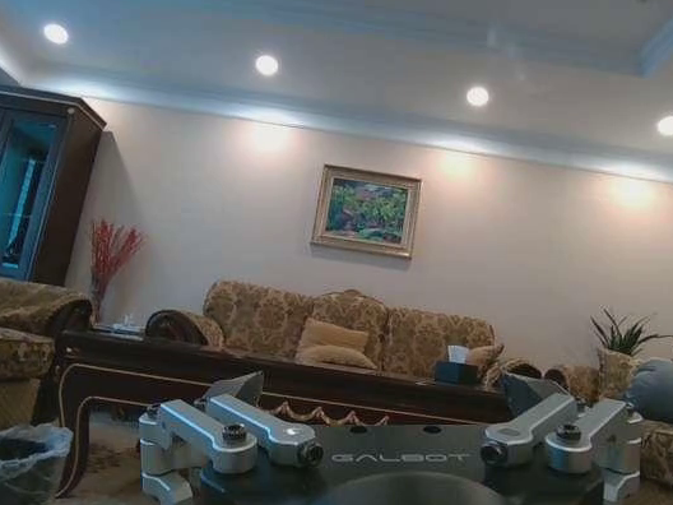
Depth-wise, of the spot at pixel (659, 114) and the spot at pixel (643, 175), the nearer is the spot at pixel (659, 114).
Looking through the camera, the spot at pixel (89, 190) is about 4.00 m away.
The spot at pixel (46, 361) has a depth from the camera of 2.15 m.
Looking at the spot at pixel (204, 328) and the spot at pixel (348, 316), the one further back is the spot at pixel (348, 316).
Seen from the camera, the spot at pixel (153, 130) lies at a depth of 4.11 m.
